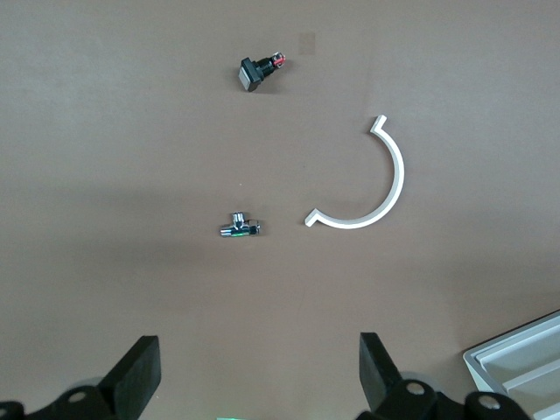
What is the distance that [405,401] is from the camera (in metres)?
0.099

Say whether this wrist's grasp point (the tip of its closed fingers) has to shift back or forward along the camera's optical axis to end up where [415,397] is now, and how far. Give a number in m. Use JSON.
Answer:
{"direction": "back", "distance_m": 0.065}

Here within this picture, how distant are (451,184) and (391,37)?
23.5 centimetres

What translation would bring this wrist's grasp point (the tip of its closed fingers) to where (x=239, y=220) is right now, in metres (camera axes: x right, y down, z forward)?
(-0.056, -0.053, 0.354)

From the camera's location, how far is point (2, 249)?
21.24 inches

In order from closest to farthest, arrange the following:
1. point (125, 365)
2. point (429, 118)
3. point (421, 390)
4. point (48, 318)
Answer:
point (421, 390) < point (125, 365) < point (429, 118) < point (48, 318)

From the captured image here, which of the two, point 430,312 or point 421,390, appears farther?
point 430,312

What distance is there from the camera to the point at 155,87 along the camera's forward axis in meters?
0.491

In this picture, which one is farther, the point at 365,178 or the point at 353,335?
the point at 353,335

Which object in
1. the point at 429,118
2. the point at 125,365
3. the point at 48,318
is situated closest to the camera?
the point at 125,365

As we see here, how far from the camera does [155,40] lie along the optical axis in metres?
0.477

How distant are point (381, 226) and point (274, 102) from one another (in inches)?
9.90

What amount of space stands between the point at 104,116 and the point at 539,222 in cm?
69.1

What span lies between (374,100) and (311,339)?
0.397 m

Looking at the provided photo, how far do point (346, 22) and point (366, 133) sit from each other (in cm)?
15.7

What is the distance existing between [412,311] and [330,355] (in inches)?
6.27

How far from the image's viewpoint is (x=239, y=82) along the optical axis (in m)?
0.490

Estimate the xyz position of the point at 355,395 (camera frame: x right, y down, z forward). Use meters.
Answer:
(0.130, 0.323, 0.599)

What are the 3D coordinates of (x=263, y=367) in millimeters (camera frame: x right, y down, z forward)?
(-33, 266, 587)

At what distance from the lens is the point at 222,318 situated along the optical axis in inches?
22.34

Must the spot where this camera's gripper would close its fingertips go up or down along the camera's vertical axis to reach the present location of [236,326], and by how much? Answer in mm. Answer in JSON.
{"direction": "down", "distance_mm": 128}

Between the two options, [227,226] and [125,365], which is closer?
[125,365]

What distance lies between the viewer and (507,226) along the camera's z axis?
535mm

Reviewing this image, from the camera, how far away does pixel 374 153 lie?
51.1cm

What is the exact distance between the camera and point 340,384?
594 millimetres

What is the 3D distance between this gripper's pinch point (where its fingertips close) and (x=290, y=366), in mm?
469

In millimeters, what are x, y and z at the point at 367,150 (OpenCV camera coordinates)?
(127, -96, 510)
